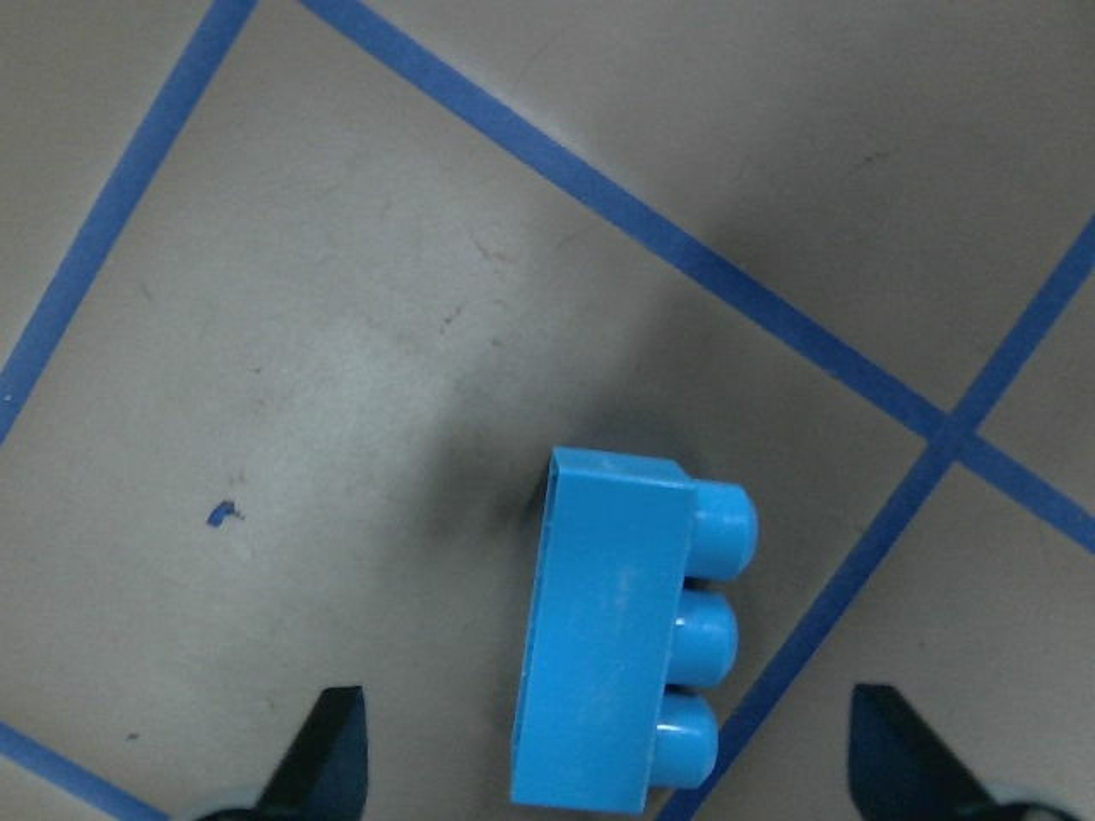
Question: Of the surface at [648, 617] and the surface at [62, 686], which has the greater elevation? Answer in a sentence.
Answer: Of the surface at [648, 617] and the surface at [62, 686], the surface at [648, 617] is higher.

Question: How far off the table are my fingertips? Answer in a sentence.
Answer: To bring its tips level with the table, the hand must descend 0.081 metres.

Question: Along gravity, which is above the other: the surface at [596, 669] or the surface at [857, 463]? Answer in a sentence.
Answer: The one that's higher is the surface at [596, 669].

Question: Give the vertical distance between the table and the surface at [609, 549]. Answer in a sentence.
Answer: Measured up from the table, the surface at [609, 549] is at 0.030 metres.

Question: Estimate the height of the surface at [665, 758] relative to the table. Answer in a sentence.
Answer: The surface at [665, 758] is 0.028 metres above the table.

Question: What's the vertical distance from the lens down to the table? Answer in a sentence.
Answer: The camera is 0.229 metres above the table.

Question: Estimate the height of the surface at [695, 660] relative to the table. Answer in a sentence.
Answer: Measured up from the table, the surface at [695, 660] is at 0.026 metres.

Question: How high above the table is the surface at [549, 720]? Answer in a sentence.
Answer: The surface at [549, 720] is 0.030 metres above the table.

